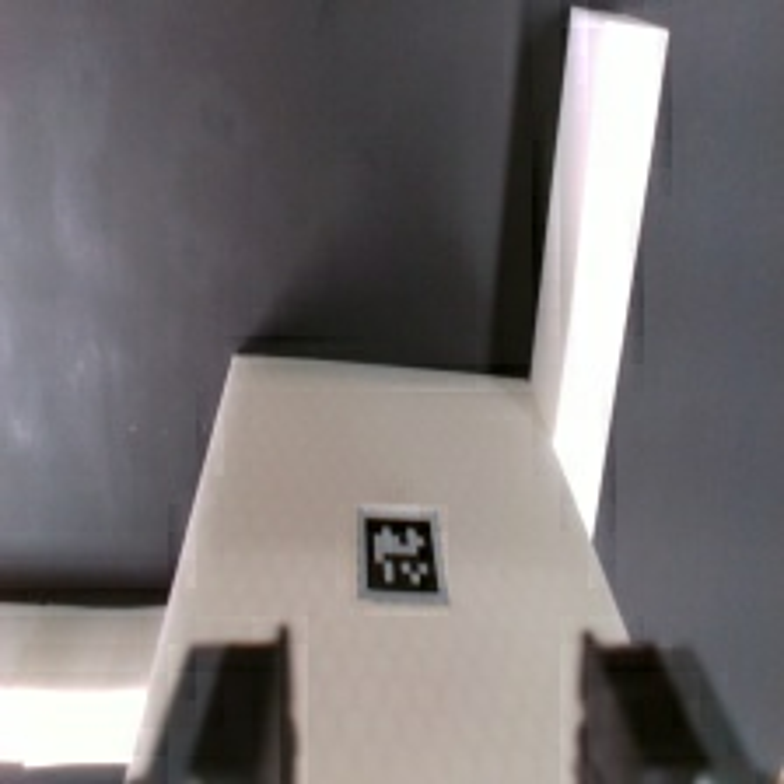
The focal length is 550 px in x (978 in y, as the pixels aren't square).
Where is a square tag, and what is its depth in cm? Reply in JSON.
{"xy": [400, 558], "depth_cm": 15.5}
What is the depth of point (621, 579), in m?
0.258
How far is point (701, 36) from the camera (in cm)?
20.2
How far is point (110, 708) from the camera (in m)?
0.217
